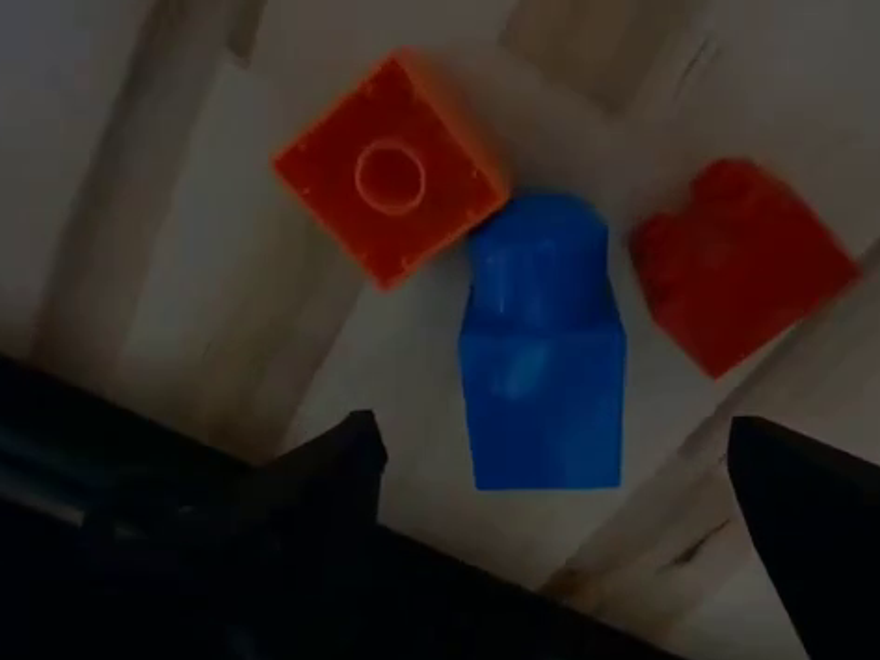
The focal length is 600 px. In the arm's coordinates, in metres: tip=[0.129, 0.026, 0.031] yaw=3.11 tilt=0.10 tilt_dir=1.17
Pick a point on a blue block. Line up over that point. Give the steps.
Blue block: at (540, 331)
Spot straight below the gripper: (564, 425)
Gap right in the picture ≈ -0.005 m
Gap up in the picture ≈ 0.018 m
Picture right, in the arm's axes = (cos(yaw), sin(yaw)) = (cos(3.11), sin(3.11)) = (-1.000, 0.032)
Picture up, in the arm's axes = (-sin(yaw), cos(yaw)) = (-0.032, -1.000)
Move = gap right × picture right + gap up × picture up = -0.005 × (-1.000, 0.032) + 0.018 × (-0.032, -1.000) = (0.004, -0.018) m
Goal = tip + move = (0.129, 0.026) + (0.004, -0.018) = (0.133, 0.008) m
Length of the move = √(0.004² + (-0.018)²) = 0.018 m
Lined up to begin with (within 0.02 m)? 0.018 < 0.02, so yes
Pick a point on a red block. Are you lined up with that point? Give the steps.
Red block: at (743, 263)
Spot straight below the gripper: (564, 425)
Gap right in the picture ≈ 0.031 m
Gap up in the picture ≈ 0.031 m
Picture right, in the arm's axes = (cos(yaw), sin(yaw)) = (cos(3.11), sin(3.11)) = (-1.000, 0.032)
Picture up, in the arm's axes = (-sin(yaw), cos(yaw)) = (-0.032, -1.000)
Move = gap right × picture right + gap up × picture up = 0.031 × (-1.000, 0.032) + 0.031 × (-0.032, -1.000) = (-0.032, -0.030) m
Goal = tip + move = (0.129, 0.026) + (-0.032, -0.030) = (0.097, -0.004) m
Length of the move = √((-0.032)² + (-0.030)²) = 0.044 m
Lined up (within 0.02 m)? 0.044 ≥ 0.02, so no
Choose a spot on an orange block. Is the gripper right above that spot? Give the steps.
Orange block: at (391, 170)
Spot straight below the gripper: (564, 425)
Gap right in the picture ≈ -0.031 m
Gap up in the picture ≈ 0.045 m
Picture right, in the arm's axes = (cos(yaw), sin(yaw)) = (cos(3.11), sin(3.11)) = (-1.000, 0.032)
Picture up, in the arm's axes = (-sin(yaw), cos(yaw)) = (-0.032, -1.000)
Move = gap right × picture right + gap up × picture up = -0.031 × (-1.000, 0.032) + 0.045 × (-0.032, -1.000) = (0.030, -0.046) m
Goal = tip + move = (0.129, 0.026) + (0.030, -0.046) = (0.159, -0.020) m
Length of the move = √(0.030² + (-0.046)²) = 0.055 m
Lined up (within 0.02 m)? 0.055 ≥ 0.02, so no
